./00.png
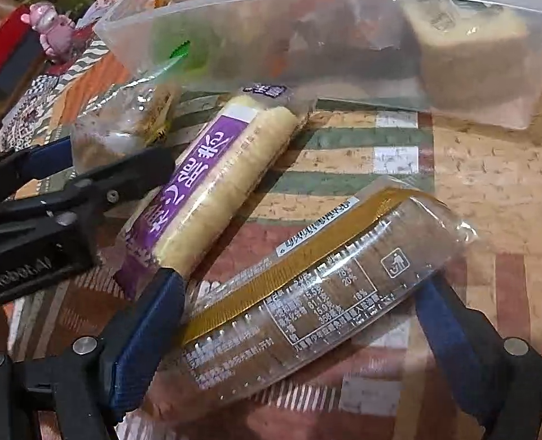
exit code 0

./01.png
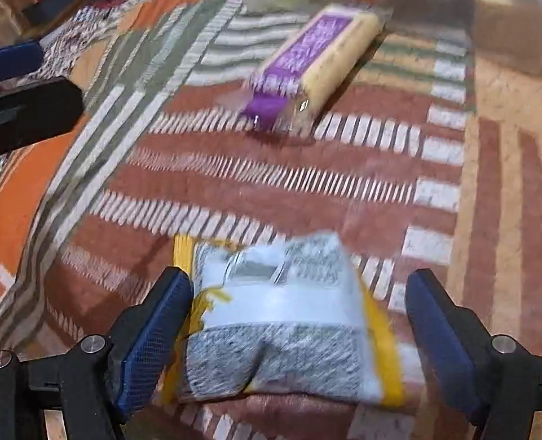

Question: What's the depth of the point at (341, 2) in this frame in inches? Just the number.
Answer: 7.8

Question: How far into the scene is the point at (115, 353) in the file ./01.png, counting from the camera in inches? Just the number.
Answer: 2.9

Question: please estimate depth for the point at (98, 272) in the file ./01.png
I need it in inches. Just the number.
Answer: 6.1

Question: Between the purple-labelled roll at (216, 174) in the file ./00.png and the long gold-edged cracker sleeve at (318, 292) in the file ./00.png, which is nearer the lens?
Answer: long gold-edged cracker sleeve

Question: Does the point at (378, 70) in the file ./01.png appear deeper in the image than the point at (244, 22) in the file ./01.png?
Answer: no

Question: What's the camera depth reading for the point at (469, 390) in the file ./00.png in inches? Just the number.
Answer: 2.6

